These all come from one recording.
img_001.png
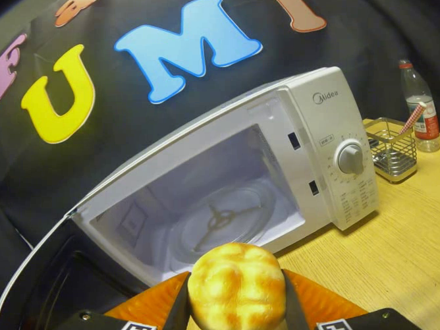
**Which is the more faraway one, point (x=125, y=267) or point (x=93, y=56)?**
point (x=93, y=56)

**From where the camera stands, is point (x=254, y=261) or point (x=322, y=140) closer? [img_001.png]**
point (x=254, y=261)

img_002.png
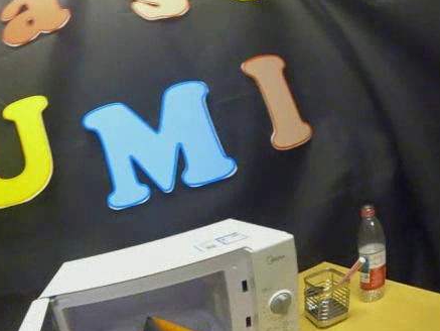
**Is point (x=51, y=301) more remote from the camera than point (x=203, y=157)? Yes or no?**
no

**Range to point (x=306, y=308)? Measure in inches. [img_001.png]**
3.0

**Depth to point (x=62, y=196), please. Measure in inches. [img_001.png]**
22.1

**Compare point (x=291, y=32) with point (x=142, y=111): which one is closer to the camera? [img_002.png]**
point (x=142, y=111)

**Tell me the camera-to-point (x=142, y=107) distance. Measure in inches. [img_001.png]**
21.4

